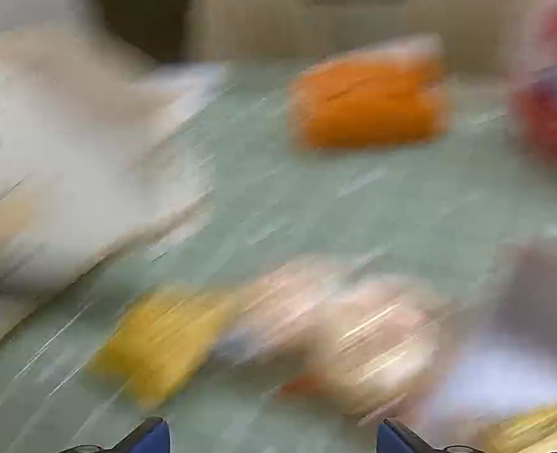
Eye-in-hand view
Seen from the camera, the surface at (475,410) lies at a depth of 25.3cm.
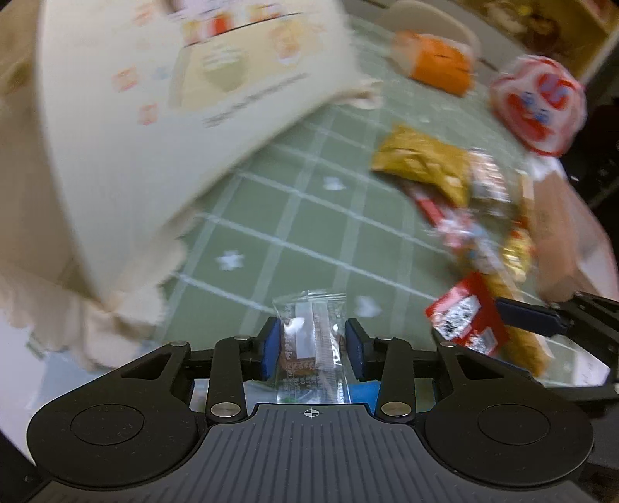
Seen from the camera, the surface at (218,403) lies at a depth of 6.3cm.
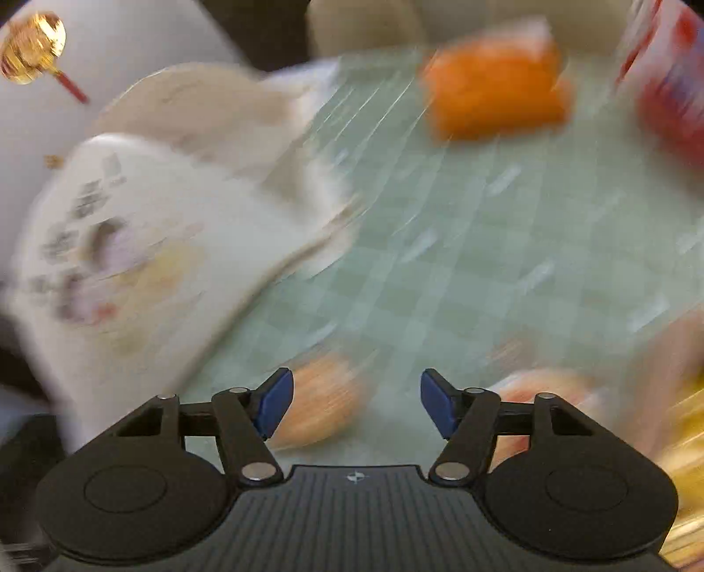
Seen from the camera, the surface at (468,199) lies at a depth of 28.3cm.
